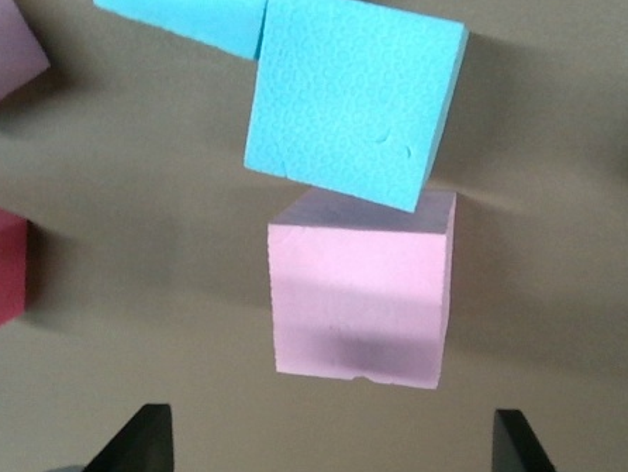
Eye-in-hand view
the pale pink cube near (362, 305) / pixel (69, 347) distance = 20.4 centimeters
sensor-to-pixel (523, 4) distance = 19.8 centimeters
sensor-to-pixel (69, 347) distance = 32.0 centimeters
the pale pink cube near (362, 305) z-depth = 19.2 centimeters
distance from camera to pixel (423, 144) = 16.6 centimeters
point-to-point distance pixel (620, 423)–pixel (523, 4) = 19.1 centimeters
